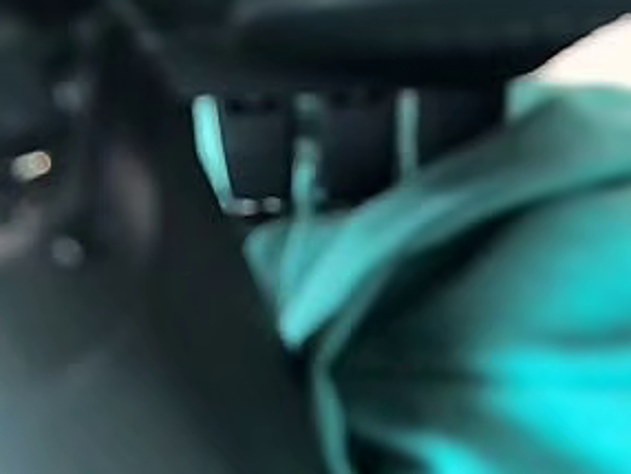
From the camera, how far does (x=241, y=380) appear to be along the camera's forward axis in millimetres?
66

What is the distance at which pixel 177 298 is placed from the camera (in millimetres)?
59

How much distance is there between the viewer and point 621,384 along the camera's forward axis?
0.09m

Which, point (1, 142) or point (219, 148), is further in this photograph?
point (219, 148)

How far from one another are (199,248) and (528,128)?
2.34 inches

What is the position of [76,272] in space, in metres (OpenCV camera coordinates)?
(-0.018, 0.003, 0.052)

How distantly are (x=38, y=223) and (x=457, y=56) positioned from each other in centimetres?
4.4

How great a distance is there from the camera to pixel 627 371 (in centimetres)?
8.4

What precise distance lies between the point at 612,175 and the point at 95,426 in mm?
78

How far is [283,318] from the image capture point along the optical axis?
90 millimetres

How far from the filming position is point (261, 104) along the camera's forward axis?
101 millimetres

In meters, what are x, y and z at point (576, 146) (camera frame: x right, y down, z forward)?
(0.039, -0.014, 0.097)

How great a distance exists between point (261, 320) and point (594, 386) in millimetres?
45

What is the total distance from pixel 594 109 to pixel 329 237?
47 mm

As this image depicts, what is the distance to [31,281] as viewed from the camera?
51 mm

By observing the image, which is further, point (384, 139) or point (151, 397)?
point (384, 139)

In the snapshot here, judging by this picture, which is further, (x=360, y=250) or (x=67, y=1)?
(x=360, y=250)

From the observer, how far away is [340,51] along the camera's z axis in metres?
0.07

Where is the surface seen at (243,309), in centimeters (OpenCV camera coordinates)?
(-0.7, 0.7, 6.7)

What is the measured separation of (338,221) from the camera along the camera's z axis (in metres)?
0.10

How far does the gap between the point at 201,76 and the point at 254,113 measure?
0.114 ft
